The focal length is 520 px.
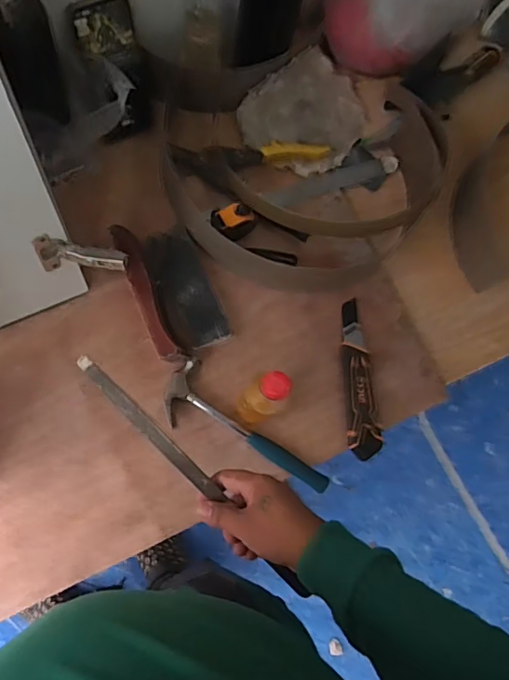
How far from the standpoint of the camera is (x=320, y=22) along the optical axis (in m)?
0.85

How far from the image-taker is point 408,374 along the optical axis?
0.79 metres

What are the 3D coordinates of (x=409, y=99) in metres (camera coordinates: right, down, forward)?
(0.226, -0.347, 0.862)

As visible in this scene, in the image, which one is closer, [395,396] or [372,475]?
[395,396]

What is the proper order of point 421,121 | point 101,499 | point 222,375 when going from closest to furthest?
point 101,499, point 222,375, point 421,121

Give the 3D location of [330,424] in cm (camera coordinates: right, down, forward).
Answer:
(10.5, 12.2, 72.8)

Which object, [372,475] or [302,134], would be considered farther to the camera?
[372,475]

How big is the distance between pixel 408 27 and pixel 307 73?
147 millimetres

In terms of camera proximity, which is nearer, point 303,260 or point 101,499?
point 101,499

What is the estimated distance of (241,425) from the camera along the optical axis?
0.70m

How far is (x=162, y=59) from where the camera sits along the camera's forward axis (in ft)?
2.47

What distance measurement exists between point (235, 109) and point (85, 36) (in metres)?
0.23

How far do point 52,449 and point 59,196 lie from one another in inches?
13.40

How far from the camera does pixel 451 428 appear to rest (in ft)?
4.64

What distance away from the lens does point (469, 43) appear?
3.071 ft

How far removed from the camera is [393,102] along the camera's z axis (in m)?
0.88

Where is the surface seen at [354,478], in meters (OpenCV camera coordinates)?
(0.258, 0.368, 1.346)

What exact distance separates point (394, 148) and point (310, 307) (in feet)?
0.98

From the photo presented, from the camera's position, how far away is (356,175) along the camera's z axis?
84.5 centimetres

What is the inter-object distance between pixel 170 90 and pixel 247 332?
0.35 m

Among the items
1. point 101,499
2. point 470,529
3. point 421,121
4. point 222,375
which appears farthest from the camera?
point 470,529

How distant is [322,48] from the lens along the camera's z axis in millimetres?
879

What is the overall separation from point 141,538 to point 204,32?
26.30 inches
